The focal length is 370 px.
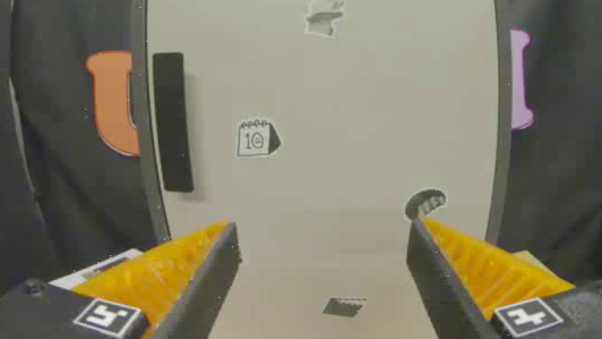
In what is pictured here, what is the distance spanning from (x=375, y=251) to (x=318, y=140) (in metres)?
0.162

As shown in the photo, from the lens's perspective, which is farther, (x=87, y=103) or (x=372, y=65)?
(x=87, y=103)

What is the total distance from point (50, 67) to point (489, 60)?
3.440 feet

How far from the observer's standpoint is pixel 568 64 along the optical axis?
2.404 ft

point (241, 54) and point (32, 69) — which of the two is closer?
point (241, 54)

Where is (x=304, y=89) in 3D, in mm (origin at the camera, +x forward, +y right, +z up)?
(345, 4, 89)

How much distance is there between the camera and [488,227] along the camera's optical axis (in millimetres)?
381

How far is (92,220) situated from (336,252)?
2.765 feet

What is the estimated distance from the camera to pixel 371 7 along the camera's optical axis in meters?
0.314

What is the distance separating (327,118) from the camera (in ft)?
1.161

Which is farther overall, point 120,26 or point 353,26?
point 120,26

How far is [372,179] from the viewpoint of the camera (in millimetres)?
373

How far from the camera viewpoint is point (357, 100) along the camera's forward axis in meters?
0.346

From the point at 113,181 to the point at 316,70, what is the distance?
0.773 m

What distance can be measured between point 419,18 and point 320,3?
0.100 meters

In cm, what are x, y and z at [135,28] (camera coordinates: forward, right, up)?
(33.0, -18.0, 15.9)

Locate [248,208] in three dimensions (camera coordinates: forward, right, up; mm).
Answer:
(391, -56, -49)

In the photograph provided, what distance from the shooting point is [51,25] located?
778 mm

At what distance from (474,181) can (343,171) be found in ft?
0.475

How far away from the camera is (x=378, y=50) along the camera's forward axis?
1.078ft

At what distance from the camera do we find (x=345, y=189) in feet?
1.241
